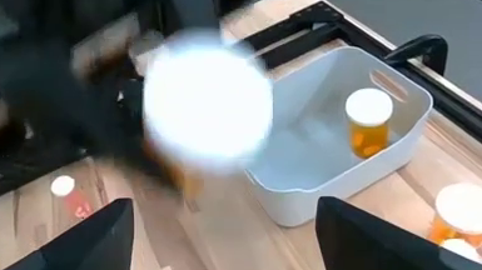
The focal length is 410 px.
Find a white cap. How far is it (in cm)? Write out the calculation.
Position in the image: (368, 104)
Edges: (346, 107), (392, 107)
Apparent size = 392 - 346 = 46 px
Real size ≈ 4.5 cm
Depth = focal length * real size / apparent size = 410 * 4.5 / 46 = 40.1 cm
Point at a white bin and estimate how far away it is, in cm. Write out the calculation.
Position in the image: (307, 168)
Edges: (249, 175), (411, 81)
Apparent size = sqrt((411 - 249)^2 + (175 - 81)^2) = 187 px
Real size ≈ 20.3 cm
Depth = focal length * real size / apparent size = 410 * 20.3 / 187 = 44.5 cm
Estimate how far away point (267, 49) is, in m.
0.630
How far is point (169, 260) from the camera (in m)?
0.442
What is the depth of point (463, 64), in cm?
164.3
